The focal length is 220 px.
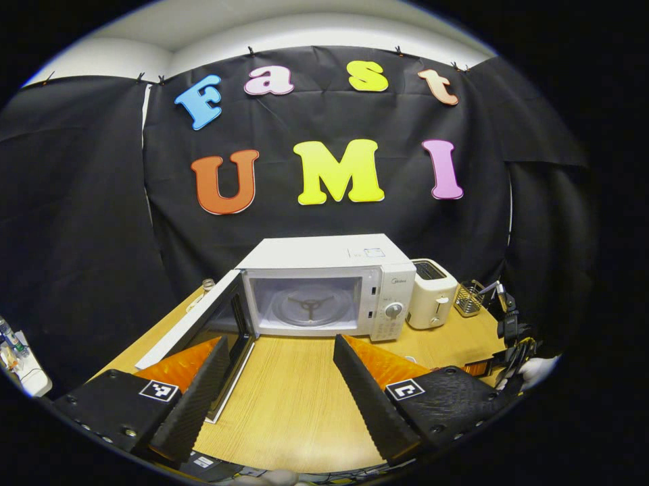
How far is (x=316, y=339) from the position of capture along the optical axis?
515 mm

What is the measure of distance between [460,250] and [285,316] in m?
0.822

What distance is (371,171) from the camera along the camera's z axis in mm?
805

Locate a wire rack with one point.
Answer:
(469,298)

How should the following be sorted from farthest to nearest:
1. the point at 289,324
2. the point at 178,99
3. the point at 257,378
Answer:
the point at 178,99, the point at 289,324, the point at 257,378

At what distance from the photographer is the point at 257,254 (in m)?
0.529

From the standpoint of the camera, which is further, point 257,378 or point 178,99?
point 178,99

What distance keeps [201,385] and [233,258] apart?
819 mm

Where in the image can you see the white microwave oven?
[328, 283]

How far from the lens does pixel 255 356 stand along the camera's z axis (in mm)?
445

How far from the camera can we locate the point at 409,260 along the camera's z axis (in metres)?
0.446

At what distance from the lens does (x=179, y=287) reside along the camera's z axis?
2.774 ft

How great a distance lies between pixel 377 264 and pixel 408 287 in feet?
0.294

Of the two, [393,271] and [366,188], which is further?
[366,188]

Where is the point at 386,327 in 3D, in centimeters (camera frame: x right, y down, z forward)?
(15.3, 22.1, 45.9)

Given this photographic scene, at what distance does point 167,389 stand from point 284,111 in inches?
38.12

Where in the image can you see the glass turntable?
(309, 307)

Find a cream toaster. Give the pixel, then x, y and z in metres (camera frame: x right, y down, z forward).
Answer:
[431,293], at (0.270, 0.138, 0.476)

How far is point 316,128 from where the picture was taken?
757 millimetres

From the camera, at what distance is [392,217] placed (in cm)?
83.6

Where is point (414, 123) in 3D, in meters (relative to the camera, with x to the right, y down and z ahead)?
(0.412, -0.572, 0.742)
